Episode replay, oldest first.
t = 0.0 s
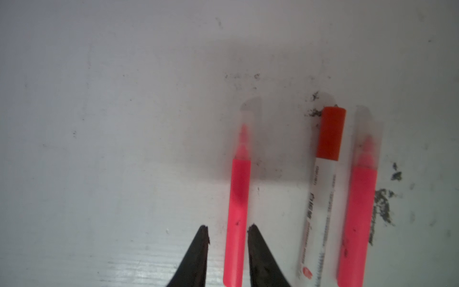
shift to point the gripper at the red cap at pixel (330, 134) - right: 0.079 metres / up: 0.036 metres
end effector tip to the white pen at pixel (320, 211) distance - 0.076 metres
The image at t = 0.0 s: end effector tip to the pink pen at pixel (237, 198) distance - 0.034 metres
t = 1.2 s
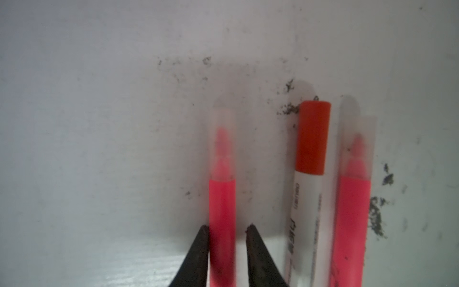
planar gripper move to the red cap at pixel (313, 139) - right: 0.048 metres / up: 0.048 metres
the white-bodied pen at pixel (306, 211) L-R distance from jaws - right: 0.045 metres
